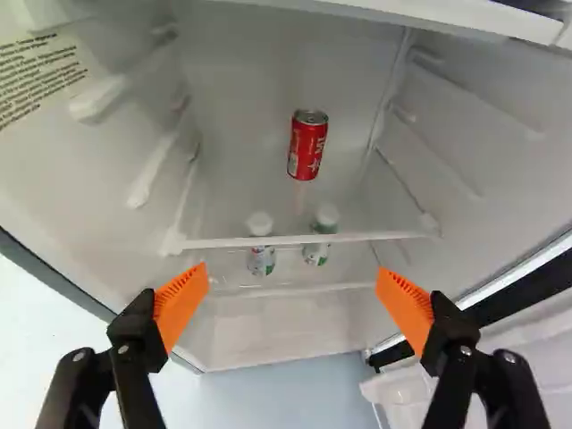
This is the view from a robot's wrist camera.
Operator: Would the ledge at 430,13 need to be nudged right or left to be horizontally centred in the image?
Robot: left
Operator: To put the red can at 307,146 where the ledge at 430,13 is, should it go right or left in the photo?
Robot: right
Operator: The ledge at 430,13 is fixed in place. Closer to the camera or farther from it: which way does the red can at 307,146 have to go to reach it?
Robot: closer
Operator: Does the red can at 307,146 have a width larger than 4 inches?
Robot: no
Operator: Image-space vertical direction of the ledge at 430,13 relative to the red can at 307,146: up or down?
Robot: up
